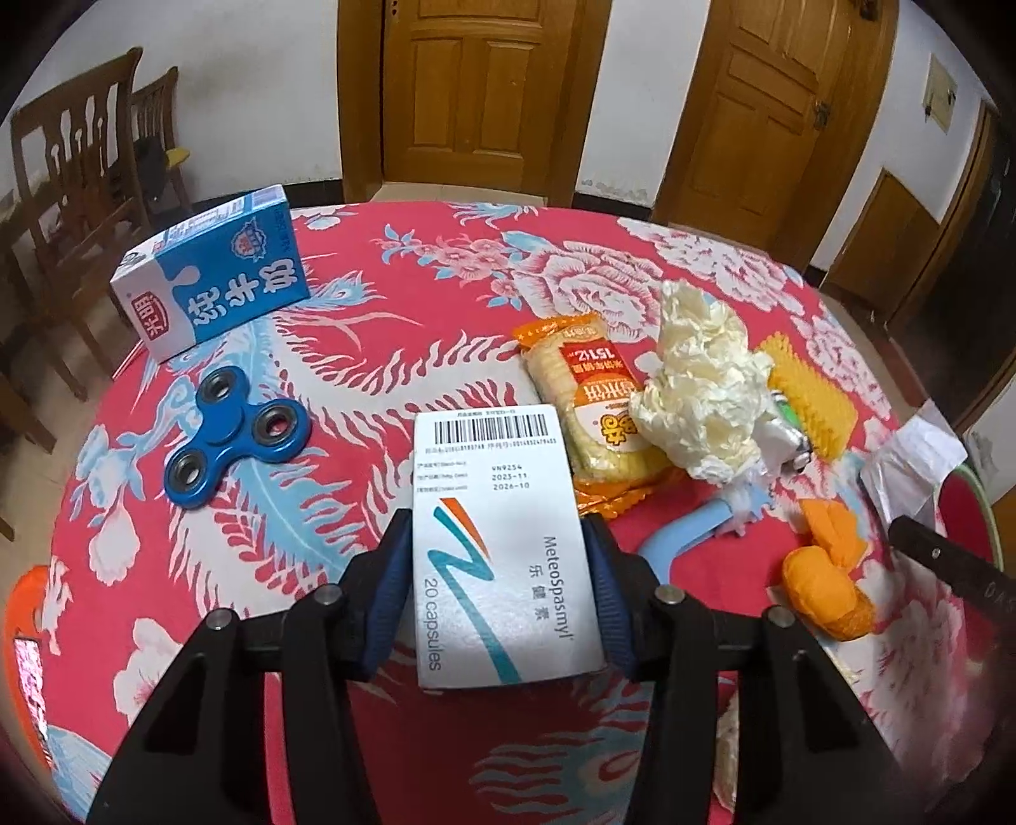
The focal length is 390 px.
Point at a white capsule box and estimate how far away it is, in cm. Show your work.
Position in the image: (496, 534)
Endpoints: (412, 553), (584, 540)
Apparent span = √((584 − 412)² + (553 − 540)²) = 172 px
Physical span ≈ 4.9 cm
Distance = focal length × physical span / apparent span = 390 × 4.9 / 172 = 11.1 cm
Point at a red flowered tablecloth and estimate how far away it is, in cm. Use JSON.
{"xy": [393, 330], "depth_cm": 18.6}
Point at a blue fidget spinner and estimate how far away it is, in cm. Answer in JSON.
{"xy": [235, 438], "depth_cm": 13.2}
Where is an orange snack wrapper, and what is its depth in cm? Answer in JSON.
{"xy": [586, 400], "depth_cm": 14.2}
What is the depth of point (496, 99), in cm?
125.0
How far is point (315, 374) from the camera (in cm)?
16.5
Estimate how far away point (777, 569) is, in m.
0.127
